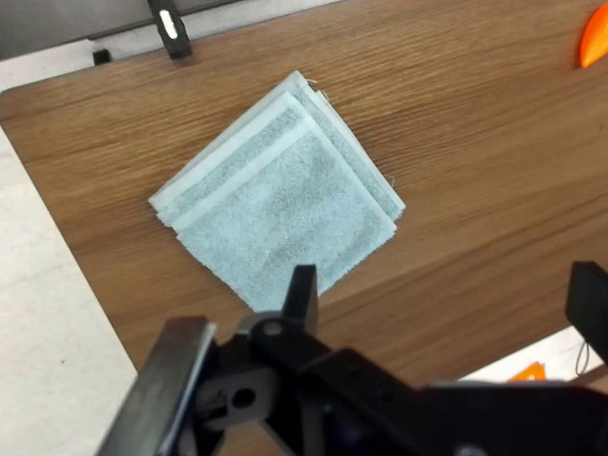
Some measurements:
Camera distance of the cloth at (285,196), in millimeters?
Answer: 436
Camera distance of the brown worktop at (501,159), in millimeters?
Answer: 498
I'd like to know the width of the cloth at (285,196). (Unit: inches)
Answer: 7
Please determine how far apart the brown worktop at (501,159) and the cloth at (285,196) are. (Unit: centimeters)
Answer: 23
